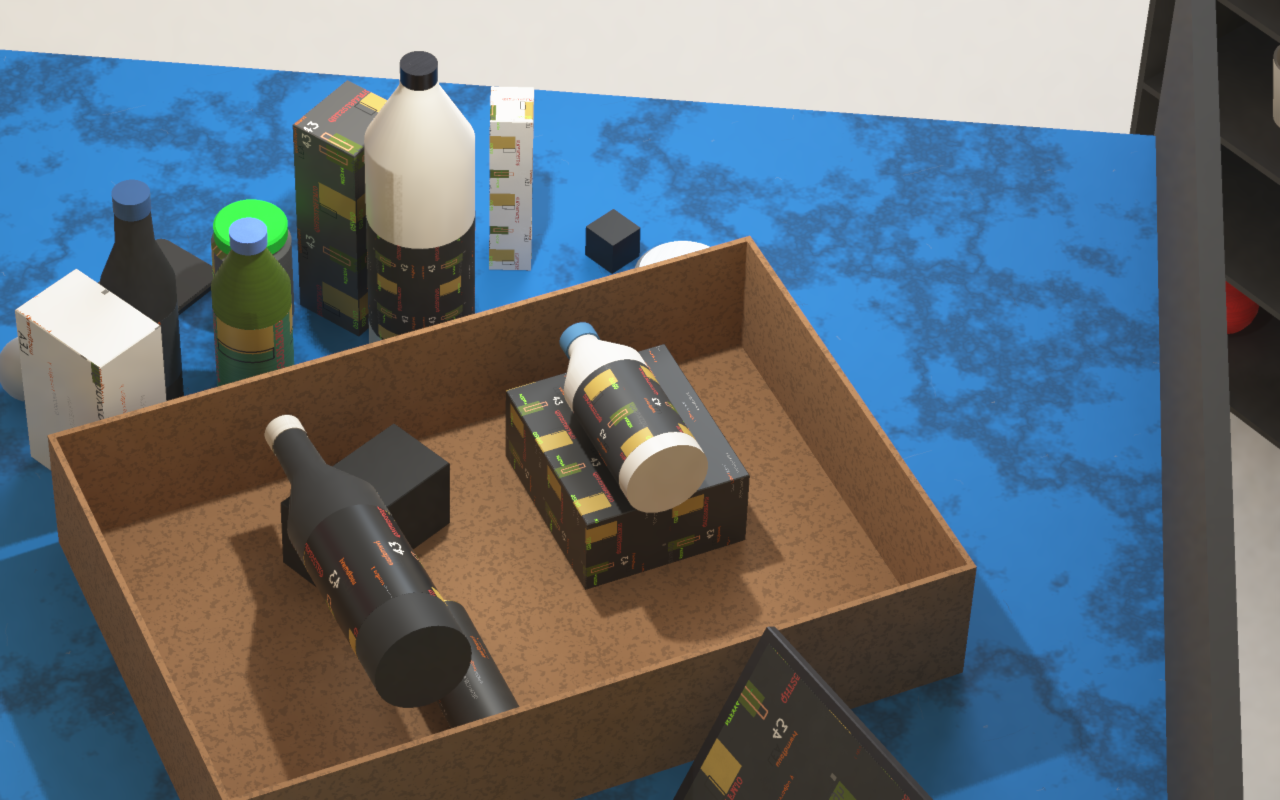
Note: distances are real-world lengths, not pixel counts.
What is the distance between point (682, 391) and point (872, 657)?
29.6 cm

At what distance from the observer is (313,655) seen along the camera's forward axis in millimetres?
3086

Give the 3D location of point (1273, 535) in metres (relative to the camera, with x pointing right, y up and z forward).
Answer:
(0.693, -0.148, 4.375)

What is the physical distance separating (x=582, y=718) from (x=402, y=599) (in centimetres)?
15.9

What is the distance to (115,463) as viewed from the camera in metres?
3.128

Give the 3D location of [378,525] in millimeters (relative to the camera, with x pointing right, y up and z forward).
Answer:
(-195, -94, 2985)

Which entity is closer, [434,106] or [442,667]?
[442,667]

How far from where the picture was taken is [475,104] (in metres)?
3.559

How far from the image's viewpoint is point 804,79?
4.900 metres

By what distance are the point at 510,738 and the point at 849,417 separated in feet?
1.401

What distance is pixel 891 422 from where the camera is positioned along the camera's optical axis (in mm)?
3290

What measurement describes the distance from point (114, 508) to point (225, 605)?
125mm

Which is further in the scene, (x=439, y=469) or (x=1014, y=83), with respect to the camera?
(x=1014, y=83)

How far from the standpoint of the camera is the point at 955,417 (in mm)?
3296

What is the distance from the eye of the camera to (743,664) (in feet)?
9.750

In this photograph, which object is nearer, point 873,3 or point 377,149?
point 377,149

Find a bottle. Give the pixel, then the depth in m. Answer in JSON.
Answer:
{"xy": [369, 576], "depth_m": 2.939}

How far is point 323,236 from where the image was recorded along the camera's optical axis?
10.794 feet
